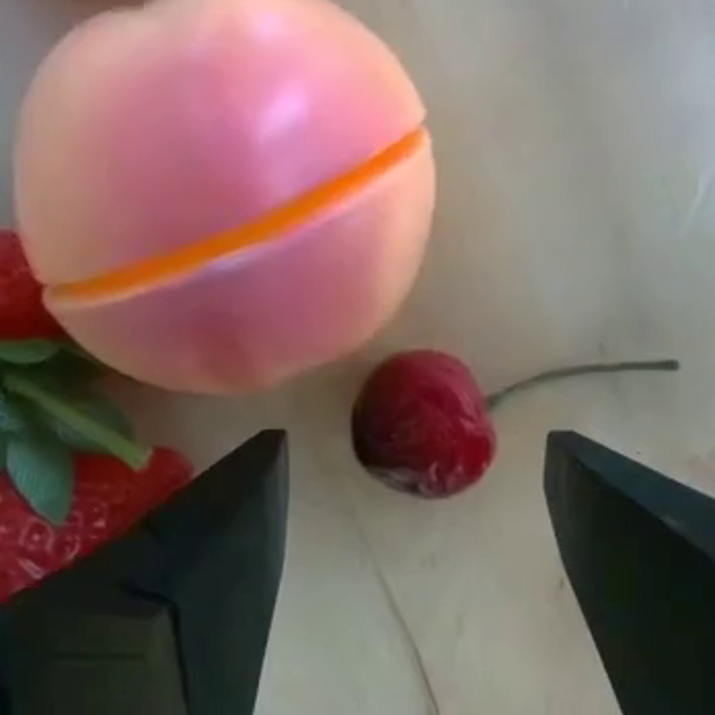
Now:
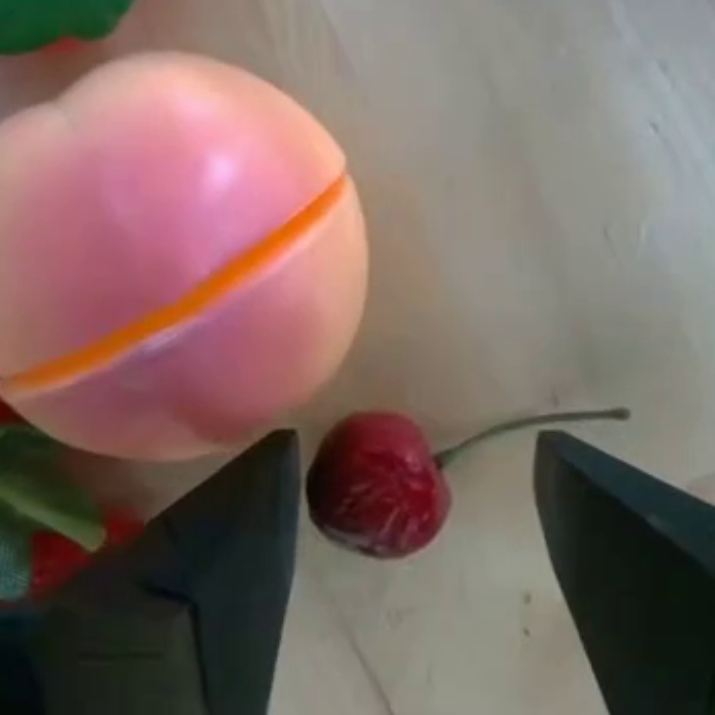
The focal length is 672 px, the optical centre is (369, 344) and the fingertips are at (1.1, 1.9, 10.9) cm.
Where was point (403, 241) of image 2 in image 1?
[467, 185]
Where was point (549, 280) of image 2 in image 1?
[606, 230]
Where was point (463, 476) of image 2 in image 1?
[509, 421]
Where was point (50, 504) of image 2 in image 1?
[97, 423]
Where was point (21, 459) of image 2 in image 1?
[70, 377]
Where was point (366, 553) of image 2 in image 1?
[410, 492]
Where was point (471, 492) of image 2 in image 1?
[516, 437]
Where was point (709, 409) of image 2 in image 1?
out of view
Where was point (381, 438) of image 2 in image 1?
[430, 377]
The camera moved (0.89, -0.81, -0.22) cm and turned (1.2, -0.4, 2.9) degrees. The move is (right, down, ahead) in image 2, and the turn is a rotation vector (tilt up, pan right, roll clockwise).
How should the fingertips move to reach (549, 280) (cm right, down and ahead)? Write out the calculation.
In image 1: (606, 230)
Lens distortion: small
Corrected for the turn = (606, 230) rotated by (-1.2, 0.4, -2.9) degrees = (605, 232)
Parallax in x = 605 - 549 = 56 px
Pixels from centre = 605 - 369 = 236 px
Depth = (focal length * move right - pixels from centre * move ahead) / parallax = (672 * 0.89 - 236 * (-0.22)) / 56 = (598.08 - (-51.92)) / 56 = 650 / 56 = 11.6 cm
Right of the camera = (x - centre x) * depth / focal length = (549 - 369) * 11.6 / 672 = 3.1 cm
Down from the camera = (y - centre y) * depth / focal length = (280 - 344) * 11.6 / 672 = -1.1 cm
Offset = (right, down, depth) - fingertips = (3.1, -1.1, 11.6) - (1.1, 1.9, 10.9) = (2.0, -3.0, 0.7) cm
Would closing now pinch that exact spot? no
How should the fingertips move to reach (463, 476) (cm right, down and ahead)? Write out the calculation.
In image 1: (509, 421)
Lens distortion: small
Corrected for the turn = (509, 421) rotated by (-1.2, 0.4, -2.9) degrees = (518, 428)
Parallax in x = 518 - 463 = 55 px
Pixels from centre = 518 - 369 = 149 px
Depth = (focal length * move right - pixels from centre * move ahead) / parallax = (672 * 0.89 - 149 * (-0.22)) / 55 = (598.08 - (-32.78)) / 55 = 630.86 / 55 = 11.5 cm
Right of the camera = (x - centre x) * depth / focal length = (463 - 369) * 11.5 / 672 = 1.6 cm
Down from the camera = (y - centre y) * depth / focal length = (476 - 344) * 11.5 / 672 = 2.3 cm
Offset = (right, down, depth) - fingertips = (1.6, 2.3, 11.5) - (1.1, 1.9, 10.9) = (0.5, 0.4, 0.6) cm
Would closing now pinch that exact spot? yes
